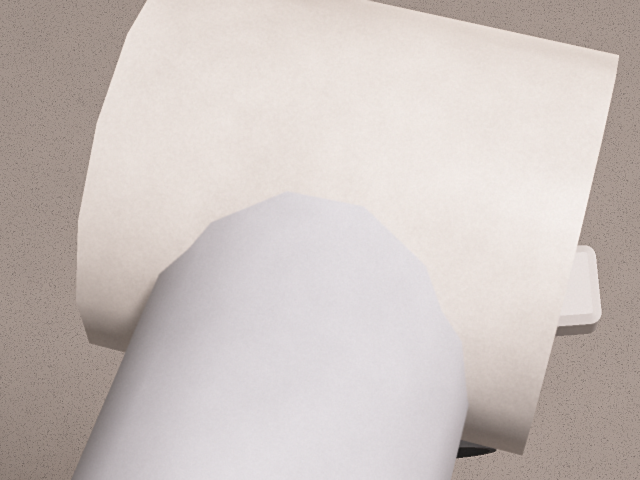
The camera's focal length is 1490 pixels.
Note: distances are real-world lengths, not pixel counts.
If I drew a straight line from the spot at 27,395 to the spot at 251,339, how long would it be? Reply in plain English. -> Around 143.4 centimeters, point to point.
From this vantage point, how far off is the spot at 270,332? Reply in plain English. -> About 32.9 centimeters.
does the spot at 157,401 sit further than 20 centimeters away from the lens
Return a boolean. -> True
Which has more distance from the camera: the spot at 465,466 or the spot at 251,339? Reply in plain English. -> The spot at 465,466 is further.
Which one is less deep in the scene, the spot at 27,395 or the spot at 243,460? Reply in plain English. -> It looks like the spot at 243,460 is nearer.
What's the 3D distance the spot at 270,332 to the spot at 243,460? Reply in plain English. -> Approximately 3.3 centimeters.
